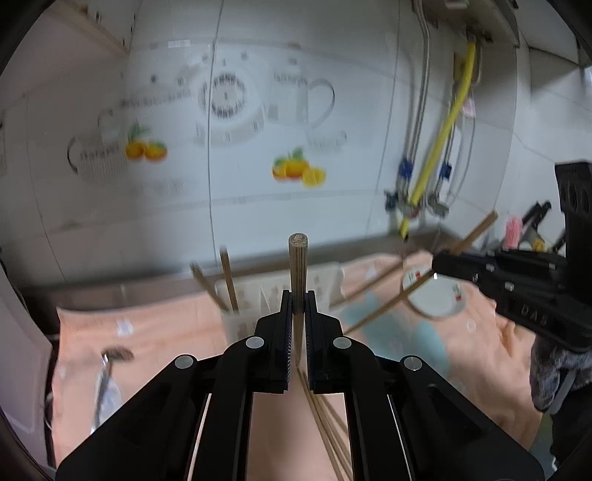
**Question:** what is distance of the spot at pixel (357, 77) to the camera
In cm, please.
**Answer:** Roughly 31.2 cm.

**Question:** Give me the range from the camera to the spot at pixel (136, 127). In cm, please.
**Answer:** Somewhere near 22.8 cm.

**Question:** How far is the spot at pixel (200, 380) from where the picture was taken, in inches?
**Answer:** Somewhere near 2.6 in.

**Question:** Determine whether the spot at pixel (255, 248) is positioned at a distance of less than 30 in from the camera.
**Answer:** Yep.

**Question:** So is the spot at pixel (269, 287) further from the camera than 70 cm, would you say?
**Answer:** Nope.

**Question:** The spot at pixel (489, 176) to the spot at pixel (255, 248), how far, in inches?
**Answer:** The distance is about 24.4 in.

